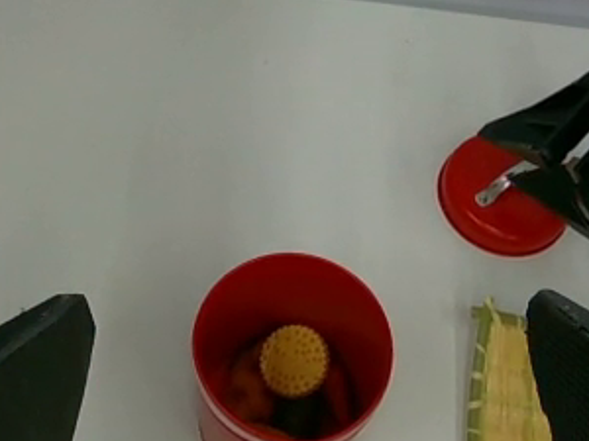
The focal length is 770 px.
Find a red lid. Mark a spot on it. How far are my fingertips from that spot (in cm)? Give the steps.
Where the fingertips would meet: pixel (303, 311), depth ≈ 14.9 cm
Red lid: pixel (517, 226), depth ≈ 59.6 cm
Ahead = object depth - fingertip depth = 59.6 - 14.9 = 44.7 cm
Right of the fingertips ≈ 16.9 cm
Down from the fingertips ≈ -0.9 cm
Distance = sqrt(ahead^2 + right^2 + down^2) = sqrt(44.7^2 + 16.9^2 + (-0.9)^2) = 47.8 cm
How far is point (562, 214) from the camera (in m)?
0.535
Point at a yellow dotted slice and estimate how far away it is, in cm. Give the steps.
Pixel: (295, 349)
Edge pixels: (293, 326), (293, 396)
Span in the image = 396 - 326 = 70 px
True span ≈ 4.6 cm
Depth = focal length * true span / span in the image = 770 * 4.6 / 70 = 50.6 cm
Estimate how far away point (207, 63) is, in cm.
67.5
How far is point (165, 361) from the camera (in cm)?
54.3
